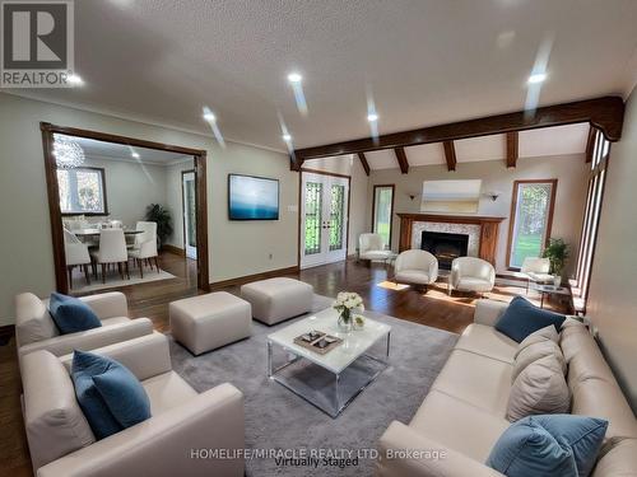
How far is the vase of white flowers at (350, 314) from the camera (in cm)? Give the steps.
Opposite edges: (347, 291), (347, 333)
Physical size ≈ 36.4 cm
Size in the image = 333 - 291 = 42 px
Focal length ≈ 280 px
Depth = focal length × physical size / size in the image = 280 × 36.4 / 42 = 242.7 cm
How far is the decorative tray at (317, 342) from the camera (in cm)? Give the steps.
Opposite edges: (293, 341), (341, 340)
Physical size ≈ 38.9 cm
Size in the image = √((341 - 293)² + (341 - 340)²) = 48 px
Depth = focal length × physical size / size in the image = 280 × 38.9 / 48 = 226.9 cm
